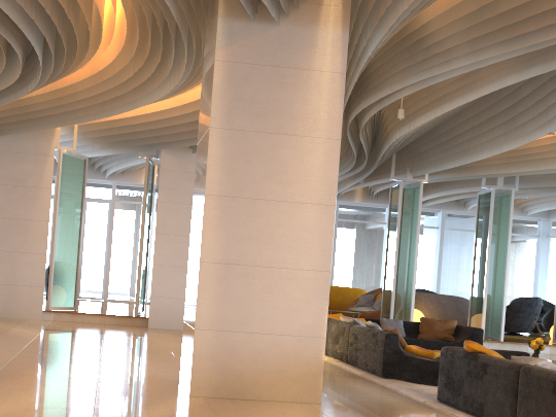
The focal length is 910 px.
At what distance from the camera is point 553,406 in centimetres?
696

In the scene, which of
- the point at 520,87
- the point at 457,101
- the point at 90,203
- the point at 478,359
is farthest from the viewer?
the point at 90,203

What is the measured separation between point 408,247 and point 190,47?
946 centimetres

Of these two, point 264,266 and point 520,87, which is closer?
point 264,266

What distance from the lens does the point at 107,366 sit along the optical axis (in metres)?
10.3

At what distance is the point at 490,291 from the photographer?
65.7 feet

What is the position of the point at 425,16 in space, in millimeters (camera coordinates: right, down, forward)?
(1523, -1975, 9756)

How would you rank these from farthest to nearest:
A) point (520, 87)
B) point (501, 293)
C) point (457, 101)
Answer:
1. point (501, 293)
2. point (520, 87)
3. point (457, 101)

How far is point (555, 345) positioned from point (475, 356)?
38.8ft

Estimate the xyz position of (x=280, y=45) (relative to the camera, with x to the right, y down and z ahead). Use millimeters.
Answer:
(17, -1512, 8681)

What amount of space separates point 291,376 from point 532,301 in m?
15.6

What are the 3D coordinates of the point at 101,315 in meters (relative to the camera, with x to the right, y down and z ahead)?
(-3.51, 2.12, 17.86)

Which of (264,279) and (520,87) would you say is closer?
(264,279)

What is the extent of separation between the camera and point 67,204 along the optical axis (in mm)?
18262

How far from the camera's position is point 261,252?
8527 millimetres

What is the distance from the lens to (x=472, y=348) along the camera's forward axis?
28.4 feet

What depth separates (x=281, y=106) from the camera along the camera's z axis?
8651mm

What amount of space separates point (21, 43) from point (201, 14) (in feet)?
7.79

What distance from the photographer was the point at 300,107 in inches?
342

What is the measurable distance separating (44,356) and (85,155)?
384 inches

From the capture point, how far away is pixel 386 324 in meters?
15.6

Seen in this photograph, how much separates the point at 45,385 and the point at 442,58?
5.34 m

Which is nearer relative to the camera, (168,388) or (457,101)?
(168,388)
